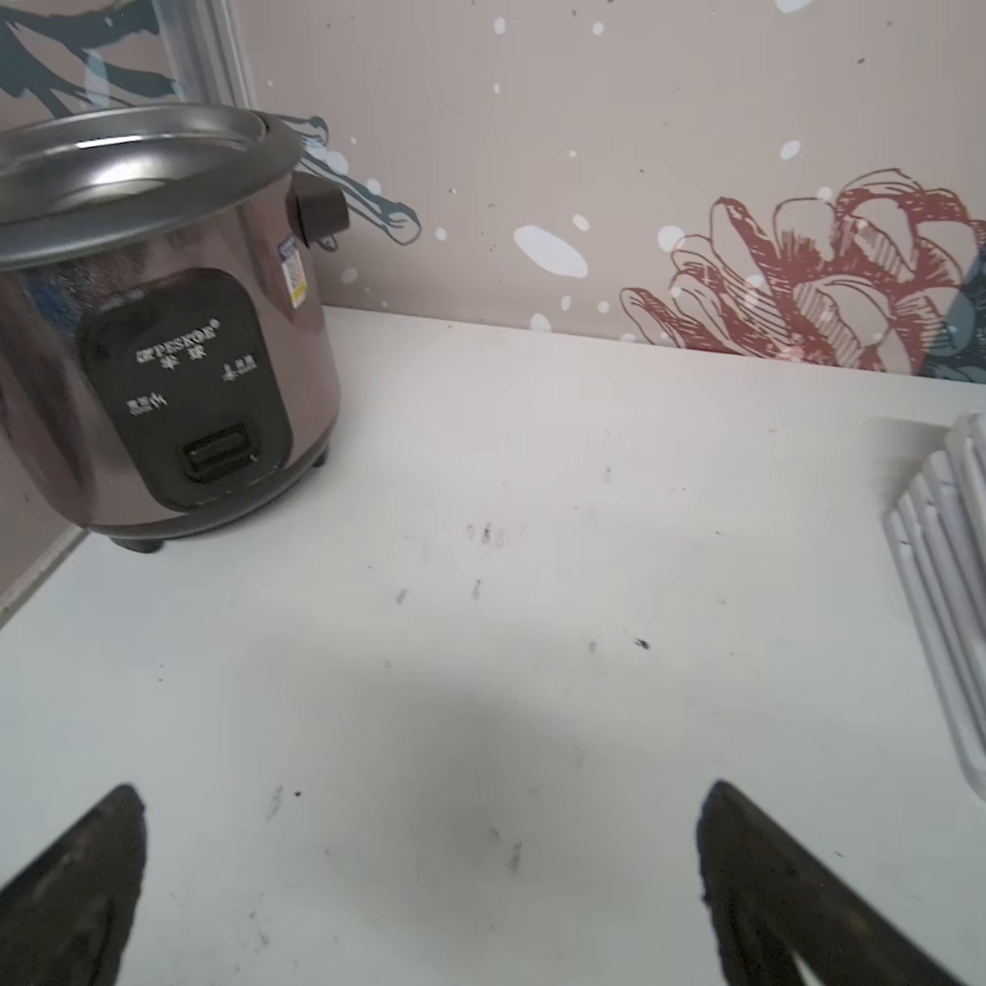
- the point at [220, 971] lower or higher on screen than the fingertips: Lower
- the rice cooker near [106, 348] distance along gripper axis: 16.0 cm
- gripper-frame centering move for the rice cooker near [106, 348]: Left: 12.3 cm and up: 3.5 cm
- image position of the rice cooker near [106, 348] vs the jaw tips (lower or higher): Higher
